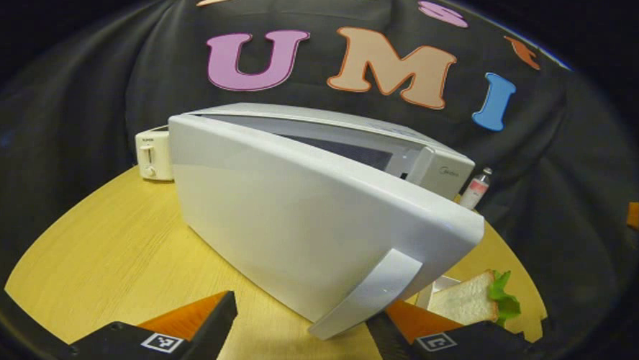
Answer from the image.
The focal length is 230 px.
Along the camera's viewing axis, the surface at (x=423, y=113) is 610 mm out.
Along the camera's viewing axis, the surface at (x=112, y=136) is 546 mm out.
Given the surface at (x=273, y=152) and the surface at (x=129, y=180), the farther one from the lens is the surface at (x=129, y=180).
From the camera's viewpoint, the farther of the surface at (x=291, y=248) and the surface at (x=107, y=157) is the surface at (x=107, y=157).
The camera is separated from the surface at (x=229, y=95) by 622 mm.
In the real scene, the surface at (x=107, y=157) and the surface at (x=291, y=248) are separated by 816 mm, point to point.
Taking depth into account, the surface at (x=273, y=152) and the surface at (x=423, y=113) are 607 mm apart.
